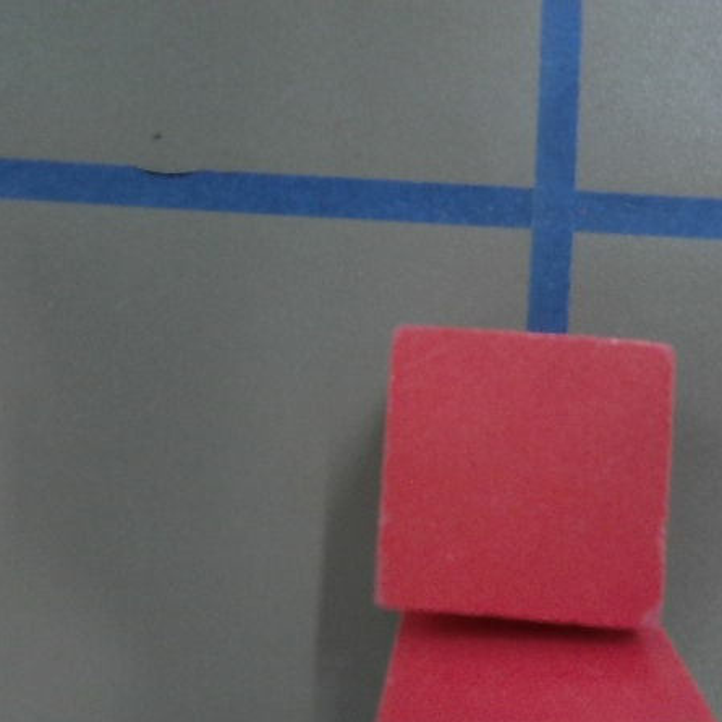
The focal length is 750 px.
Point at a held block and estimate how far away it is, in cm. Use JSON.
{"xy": [539, 698], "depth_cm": 11.6}
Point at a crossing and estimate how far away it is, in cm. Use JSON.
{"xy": [557, 204], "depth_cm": 18.2}
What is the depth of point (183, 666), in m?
0.183
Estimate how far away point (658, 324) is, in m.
0.181
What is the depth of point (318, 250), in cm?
18.4
